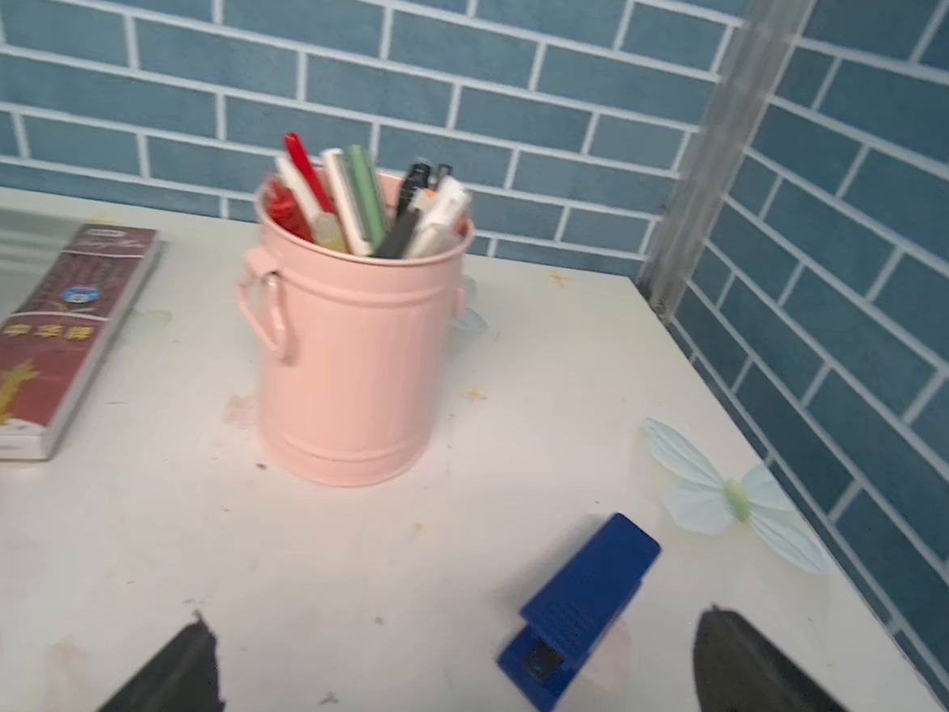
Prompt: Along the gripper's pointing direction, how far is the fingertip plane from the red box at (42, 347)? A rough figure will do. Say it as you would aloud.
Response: seven inches

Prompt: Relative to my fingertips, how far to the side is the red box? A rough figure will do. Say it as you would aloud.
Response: eight inches to the left

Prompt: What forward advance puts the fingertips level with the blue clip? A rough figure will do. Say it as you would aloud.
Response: three inches

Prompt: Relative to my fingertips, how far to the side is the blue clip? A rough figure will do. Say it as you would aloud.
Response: two inches to the right

